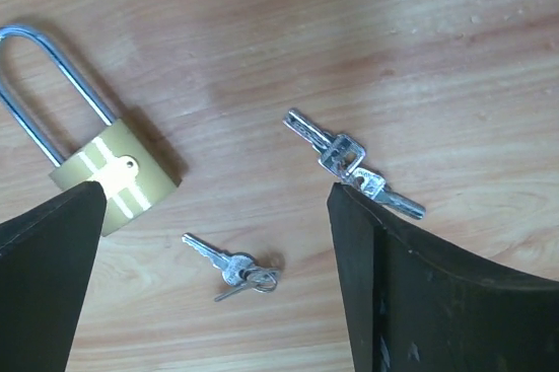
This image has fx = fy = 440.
Operator: To push the brass padlock toward the gripper, which side of it should your hand go on, left or right, as seen from the camera?
Robot: left
Operator: To extend this photo's scene beyond the gripper, continuing away from the small silver key near 341,150, should I add canvas on the right or left edge?
Robot: left
Operator: If a hand at the photo's centre reaches for the brass padlock, does it go left or right?
Robot: left
